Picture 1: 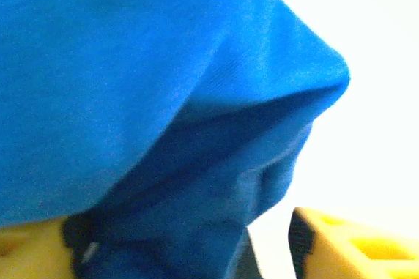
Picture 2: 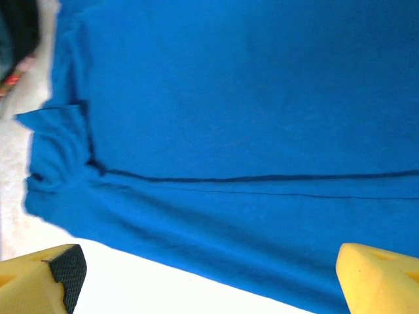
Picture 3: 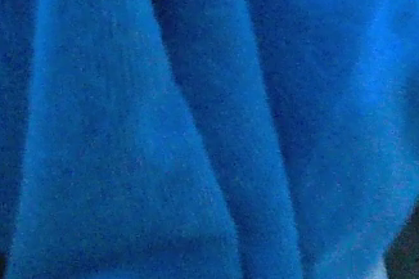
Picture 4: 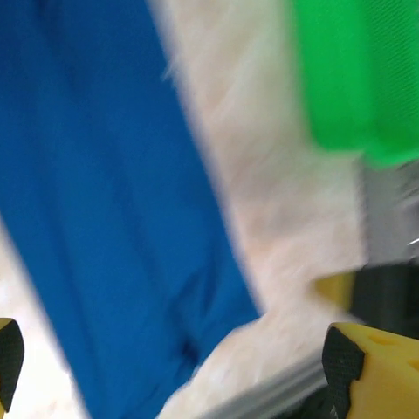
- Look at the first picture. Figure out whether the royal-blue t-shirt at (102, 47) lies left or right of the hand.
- left
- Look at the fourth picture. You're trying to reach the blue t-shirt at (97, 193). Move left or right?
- left
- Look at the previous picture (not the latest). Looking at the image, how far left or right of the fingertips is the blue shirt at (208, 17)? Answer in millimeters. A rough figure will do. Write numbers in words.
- three millimetres to the left
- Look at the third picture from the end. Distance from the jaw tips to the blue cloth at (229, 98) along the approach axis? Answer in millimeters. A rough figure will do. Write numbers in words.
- one hundred sixty-six millimetres
